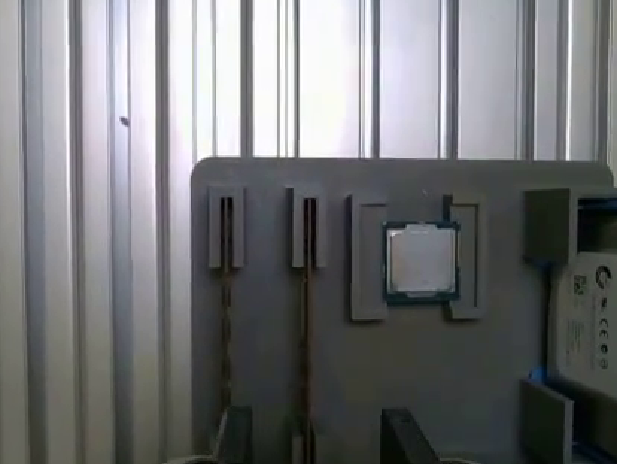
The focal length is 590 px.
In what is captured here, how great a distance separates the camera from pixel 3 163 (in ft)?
0.861

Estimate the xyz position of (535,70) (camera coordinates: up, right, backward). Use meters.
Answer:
(0.079, 0.112, -0.298)

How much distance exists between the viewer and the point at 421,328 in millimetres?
285

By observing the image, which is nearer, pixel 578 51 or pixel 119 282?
pixel 119 282

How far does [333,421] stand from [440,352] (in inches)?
2.41

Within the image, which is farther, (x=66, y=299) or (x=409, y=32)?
(x=409, y=32)

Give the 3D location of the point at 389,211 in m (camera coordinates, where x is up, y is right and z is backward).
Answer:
(0.010, 0.038, -0.278)

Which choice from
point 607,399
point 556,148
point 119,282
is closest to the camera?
point 607,399

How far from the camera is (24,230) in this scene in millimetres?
265

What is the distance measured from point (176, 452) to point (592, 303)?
19.9 centimetres

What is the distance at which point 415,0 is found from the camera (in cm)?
28.9

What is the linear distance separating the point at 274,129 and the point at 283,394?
125 millimetres

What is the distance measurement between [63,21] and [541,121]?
0.769 feet

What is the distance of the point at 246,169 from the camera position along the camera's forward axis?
0.272 m

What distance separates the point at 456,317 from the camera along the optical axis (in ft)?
0.912

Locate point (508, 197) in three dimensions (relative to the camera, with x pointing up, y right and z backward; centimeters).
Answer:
(1.6, 9.6, -29.0)

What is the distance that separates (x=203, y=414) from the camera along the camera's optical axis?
0.272m

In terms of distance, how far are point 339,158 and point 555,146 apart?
4.35 inches

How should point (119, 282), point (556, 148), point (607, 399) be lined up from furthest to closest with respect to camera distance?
point (556, 148)
point (119, 282)
point (607, 399)

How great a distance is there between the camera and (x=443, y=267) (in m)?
0.275

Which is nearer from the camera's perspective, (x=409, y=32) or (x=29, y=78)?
(x=29, y=78)

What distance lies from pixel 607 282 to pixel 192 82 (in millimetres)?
201

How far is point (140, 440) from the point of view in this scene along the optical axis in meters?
0.274
